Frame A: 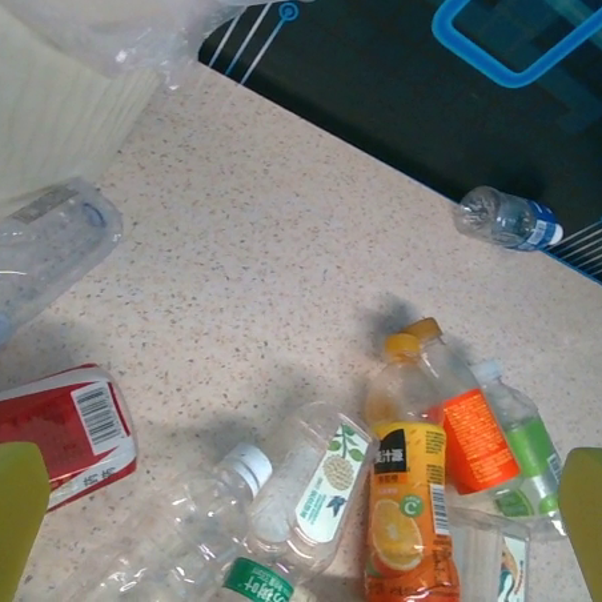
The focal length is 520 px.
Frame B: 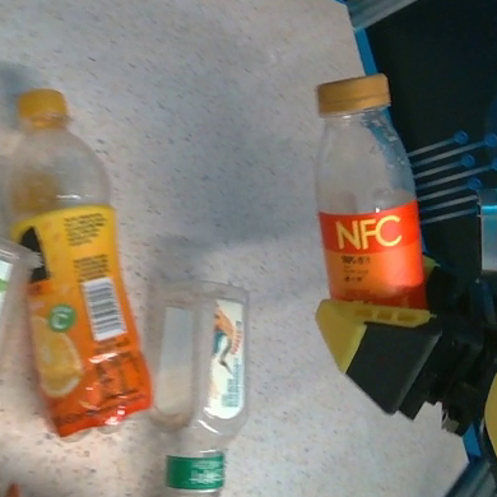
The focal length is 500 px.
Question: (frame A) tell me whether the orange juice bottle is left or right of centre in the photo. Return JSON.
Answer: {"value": "right"}

